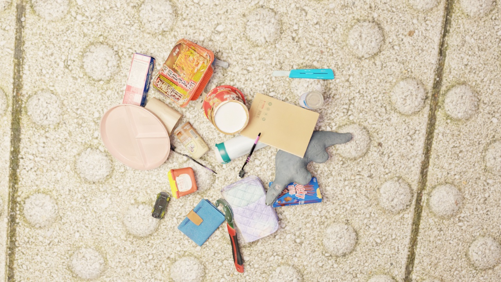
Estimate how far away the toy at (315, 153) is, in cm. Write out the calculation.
Opposite edges: (270, 186), (352, 138)
Physical span ≈ 29.7 cm
Span in pixels = √((352 - 270)² + (186 - 138)²) = 95 px
Focal length ≈ 360 px
Depth = focal length · physical span / span in pixels = 360 · 29.7 / 95 = 112.5 cm
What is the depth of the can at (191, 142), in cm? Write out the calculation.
Opposite edges: (179, 125), (203, 155)
Physical span ≈ 11.8 cm
Span in pixels = √((203 - 179)² + (155 - 125)²) = 38 px
Depth = focal length · physical span / span in pixels = 360 · 11.8 / 38 = 111.8 cm
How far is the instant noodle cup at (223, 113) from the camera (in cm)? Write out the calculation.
Opposite edges: (225, 85), (226, 134)
Physical span ≈ 14.8 cm
Span in pixels = √((226 - 225)² + (134 - 85)²) = 49 px
Depth = focal length · physical span / span in pixels = 360 · 14.8 / 49 = 108.7 cm
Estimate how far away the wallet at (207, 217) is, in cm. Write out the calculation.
Opposite edges: (215, 206), (188, 237)
Physical span ≈ 13.4 cm
Span in pixels = √((215 - 188)² + (237 - 206)²) = 41 px
Depth = focal length · physical span / span in pixels = 360 · 13.4 / 41 = 117.7 cm
